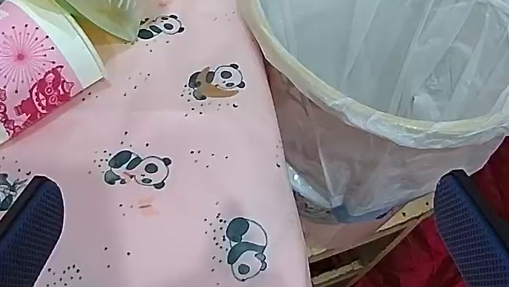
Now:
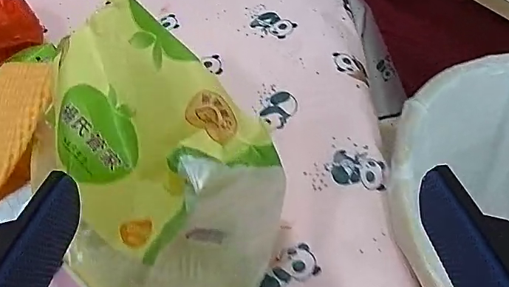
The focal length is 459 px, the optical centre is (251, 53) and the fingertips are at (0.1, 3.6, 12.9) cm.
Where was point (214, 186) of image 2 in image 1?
out of view
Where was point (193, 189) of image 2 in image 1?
out of view
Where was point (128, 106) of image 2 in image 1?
out of view
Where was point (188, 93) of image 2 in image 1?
out of view
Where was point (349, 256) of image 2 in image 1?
[206, 21]
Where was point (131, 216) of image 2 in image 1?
out of view
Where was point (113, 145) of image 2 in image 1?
out of view
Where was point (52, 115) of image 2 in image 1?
out of view
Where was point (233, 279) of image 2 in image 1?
[118, 5]
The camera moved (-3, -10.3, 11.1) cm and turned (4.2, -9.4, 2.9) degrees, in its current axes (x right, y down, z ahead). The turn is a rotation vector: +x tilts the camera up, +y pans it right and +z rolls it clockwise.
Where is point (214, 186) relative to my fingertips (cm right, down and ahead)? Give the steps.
Same point in image 1: out of view, so can't triangulate
Depth ~ 15.3 cm
Right of the camera ~ -1.3 cm
Down from the camera ~ 4.6 cm
Offset = (right, down, depth) - fingertips = (-1.3, 4.6, 15.3) - (0.1, 3.6, 12.9) = (-1.4, 1.0, 2.4) cm
Between the fingers? no
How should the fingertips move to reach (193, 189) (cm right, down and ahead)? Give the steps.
Same point in image 1: out of view, so can't triangulate
Depth ~ 15.1 cm
Right of the camera ~ -2.0 cm
Down from the camera ~ 4.7 cm
Offset = (right, down, depth) - fingertips = (-2.0, 4.7, 15.1) - (0.1, 3.6, 12.9) = (-2.1, 1.1, 2.2) cm
Between the fingers? no
